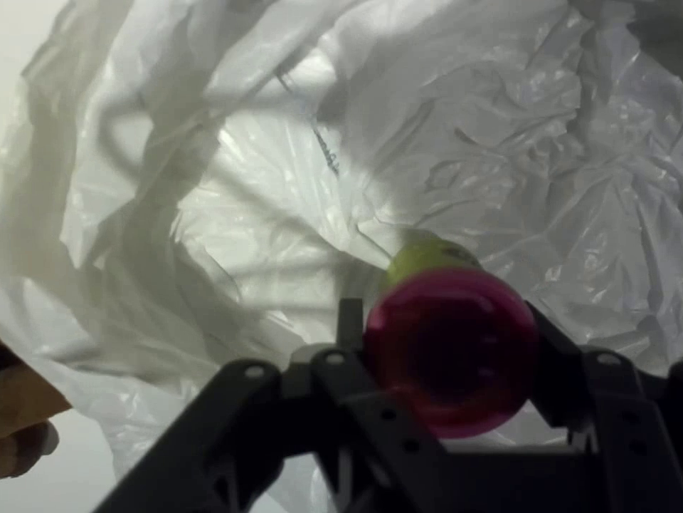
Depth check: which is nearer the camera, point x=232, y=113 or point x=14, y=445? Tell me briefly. Of the two, point x=232, y=113 and point x=14, y=445, the one nearest the camera is point x=232, y=113.
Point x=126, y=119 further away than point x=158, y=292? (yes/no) No
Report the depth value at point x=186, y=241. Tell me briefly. Point x=186, y=241 lies at roughly 8.4 in from the camera.
